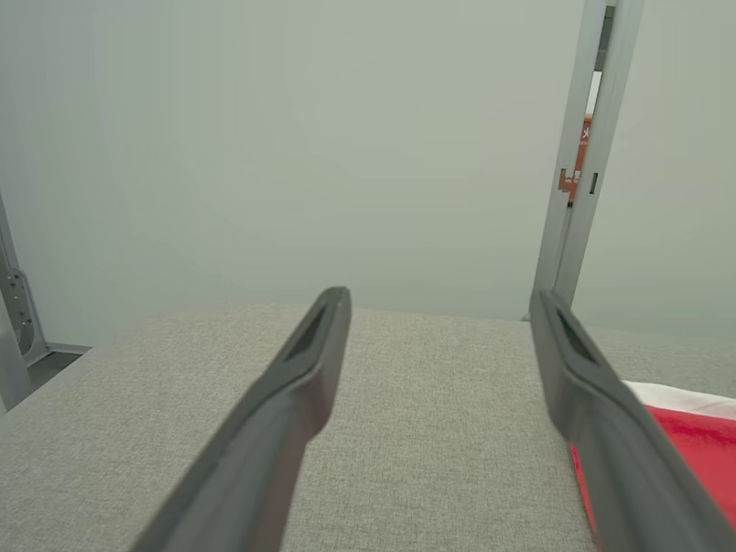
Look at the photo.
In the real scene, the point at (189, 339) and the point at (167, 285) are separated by 48.4cm, point to point.
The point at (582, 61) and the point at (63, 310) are 106.0cm apart.
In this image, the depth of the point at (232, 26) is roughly 69.7cm.
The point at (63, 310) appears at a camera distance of 96.1cm.
